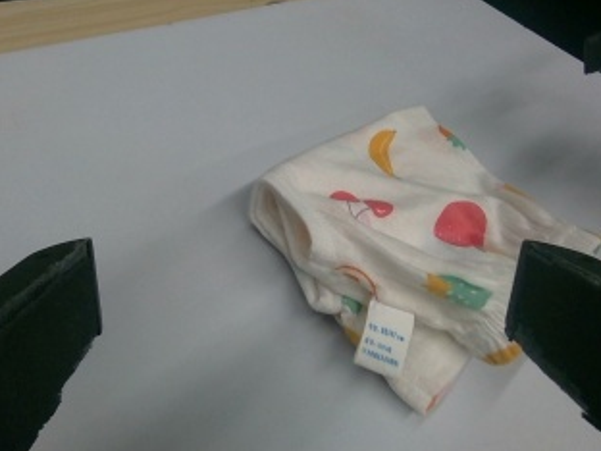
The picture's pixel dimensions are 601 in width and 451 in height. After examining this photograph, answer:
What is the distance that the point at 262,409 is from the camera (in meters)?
0.16

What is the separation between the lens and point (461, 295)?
180 mm

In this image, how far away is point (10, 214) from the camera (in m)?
0.18

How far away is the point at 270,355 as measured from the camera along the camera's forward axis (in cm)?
17.3

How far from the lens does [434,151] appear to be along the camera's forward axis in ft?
0.90

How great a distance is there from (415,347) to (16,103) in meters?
0.24

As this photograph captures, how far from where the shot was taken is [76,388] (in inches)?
5.80

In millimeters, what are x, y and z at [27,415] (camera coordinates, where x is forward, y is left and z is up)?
(60, 41, -29)

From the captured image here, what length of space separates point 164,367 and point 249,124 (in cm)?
16.0

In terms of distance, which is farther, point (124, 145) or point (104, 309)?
point (124, 145)

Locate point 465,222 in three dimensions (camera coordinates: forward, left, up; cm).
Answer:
(22.6, -8.5, 0.2)

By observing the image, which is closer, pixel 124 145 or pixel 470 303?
pixel 470 303

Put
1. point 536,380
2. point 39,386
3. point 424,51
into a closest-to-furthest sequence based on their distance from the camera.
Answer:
point 39,386, point 536,380, point 424,51

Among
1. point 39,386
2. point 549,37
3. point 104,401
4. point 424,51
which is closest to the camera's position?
point 39,386

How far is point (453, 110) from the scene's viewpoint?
1.122ft

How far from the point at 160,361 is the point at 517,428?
0.16 metres

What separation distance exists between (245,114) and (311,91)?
0.202 ft

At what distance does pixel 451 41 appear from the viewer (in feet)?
1.39

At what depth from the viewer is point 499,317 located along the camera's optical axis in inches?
7.12

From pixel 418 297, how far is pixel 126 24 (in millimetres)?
314

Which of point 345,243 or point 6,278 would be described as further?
point 345,243

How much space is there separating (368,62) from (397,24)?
0.310 ft

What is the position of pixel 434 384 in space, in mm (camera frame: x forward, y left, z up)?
(179, -55, -66)
